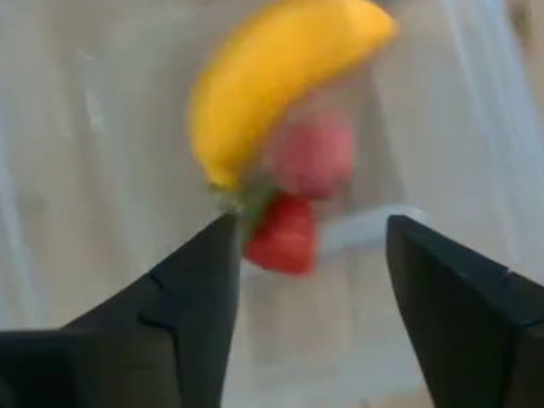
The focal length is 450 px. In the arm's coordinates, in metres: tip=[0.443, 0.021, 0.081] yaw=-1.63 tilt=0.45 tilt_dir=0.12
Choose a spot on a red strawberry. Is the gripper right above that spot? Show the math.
Red strawberry: at (283, 238)
Where the gripper would land: (324, 216)
Error right in the image ~ -0.015 m
Error up in the image ~ -0.007 m
Image right, in the arm's axes = (cos(yaw), sin(yaw)) = (cos(-1.63), sin(-1.63)) = (-0.059, -0.998)
Image up, in the arm's axes = (-sin(yaw), cos(yaw)) = (0.998, -0.059)
Move = error right * image right + error up * image up = -0.015 * (-0.059, -0.998) + (-0.007) * (0.998, -0.059) = (-0.006, 0.015) m
Goal = tip + move = (0.443, 0.021) + (-0.006, 0.015) = (0.437, 0.036) m
Length of the move = sqrt((-0.006)**2 + 0.015**2) = 0.016 m
Lined up (within 0.02 m)? 0.016 < 0.02, so yes
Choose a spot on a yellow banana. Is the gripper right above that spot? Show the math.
Yellow banana: at (278, 74)
Where the gripper would land: (324, 216)
Error right in the image ~ -0.016 m
Error up in the image ~ 0.052 m
Image right, in the arm's axes = (cos(yaw), sin(yaw)) = (cos(-1.63), sin(-1.63)) = (-0.059, -0.998)
Image up, in the arm's axes = (-sin(yaw), cos(yaw)) = (0.998, -0.059)
Move = error right * image right + error up * image up = -0.016 * (-0.059, -0.998) + 0.052 * (0.998, -0.059) = (0.053, 0.013) m
Goal = tip + move = (0.443, 0.021) + (0.053, 0.013) = (0.496, 0.034) m
Length of the move = sqrt(0.053**2 + 0.013**2) = 0.055 m
Lined up (within 0.02 m)? 0.055 >= 0.02, so no
